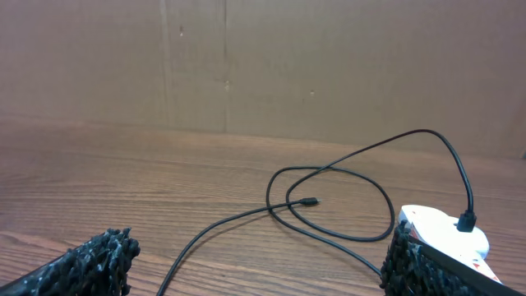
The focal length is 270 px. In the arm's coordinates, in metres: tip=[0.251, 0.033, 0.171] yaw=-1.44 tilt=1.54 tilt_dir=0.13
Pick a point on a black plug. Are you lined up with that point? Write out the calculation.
Black plug: at (468, 218)
Where the gripper would land, going straight down: below the image
Gap right in the image ≈ 0.220 m
Gap up in the image ≈ 0.144 m
Image right, in the arm's axes = (cos(yaw), sin(yaw)) = (cos(-1.44), sin(-1.44)) = (0.130, -0.991)
Image up, in the arm's axes = (-sin(yaw), cos(yaw)) = (0.991, 0.130)
Move = gap right * image right + gap up * image up = 0.220 * (0.130, -0.991) + 0.144 * (0.991, 0.130) = (0.171, -0.199) m
Goal = tip + move = (0.251, 0.033) + (0.171, -0.199) = (0.422, -0.166) m
Length of the move = sqrt(0.171^2 + (-0.199)^2) = 0.262 m
Lined up (within 0.02 m)? 0.262 >= 0.02, so no
